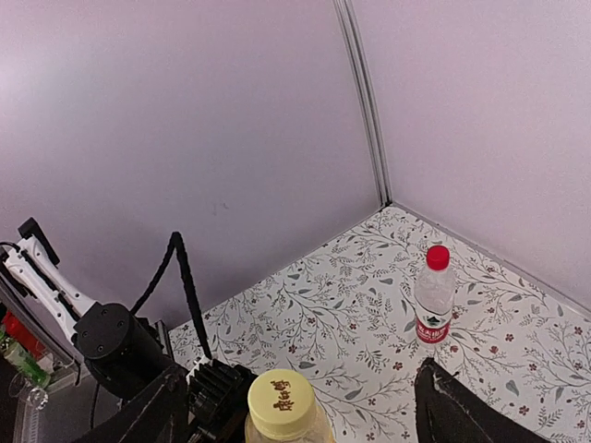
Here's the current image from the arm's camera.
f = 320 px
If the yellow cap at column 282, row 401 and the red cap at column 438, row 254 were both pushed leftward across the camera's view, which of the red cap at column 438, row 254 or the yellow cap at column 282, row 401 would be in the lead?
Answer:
The yellow cap
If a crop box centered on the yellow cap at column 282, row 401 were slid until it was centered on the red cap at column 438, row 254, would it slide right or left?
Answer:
Right
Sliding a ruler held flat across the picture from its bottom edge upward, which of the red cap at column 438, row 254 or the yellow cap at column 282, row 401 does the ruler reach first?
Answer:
The yellow cap
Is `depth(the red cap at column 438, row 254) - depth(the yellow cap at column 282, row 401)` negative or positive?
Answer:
Positive
